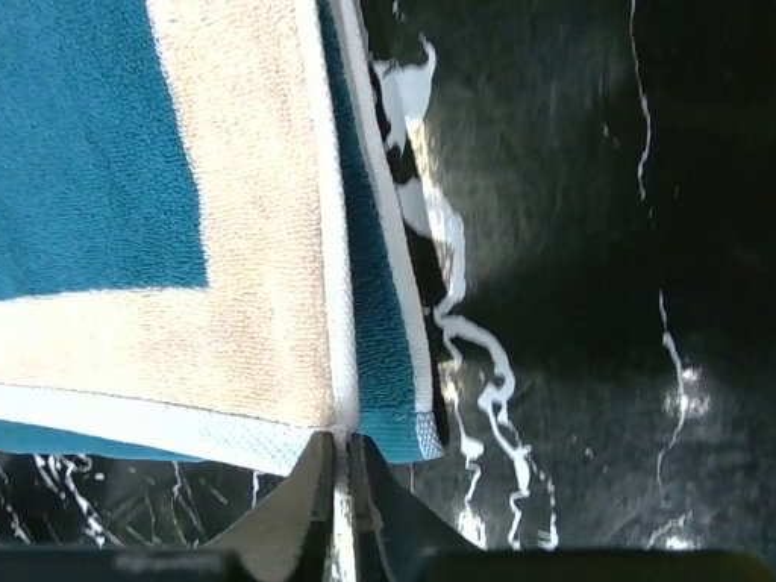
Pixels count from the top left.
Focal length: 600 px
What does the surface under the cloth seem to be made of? Polished marble or a marble-look material
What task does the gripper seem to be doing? It seems to be folding or unfolding a towel by its corner.
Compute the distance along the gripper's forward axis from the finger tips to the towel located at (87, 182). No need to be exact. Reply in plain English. The towel located at (87, 182) is 0.09 m ahead.
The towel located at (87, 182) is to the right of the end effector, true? no
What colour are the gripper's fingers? The gripper's fingers are black or dark grey.
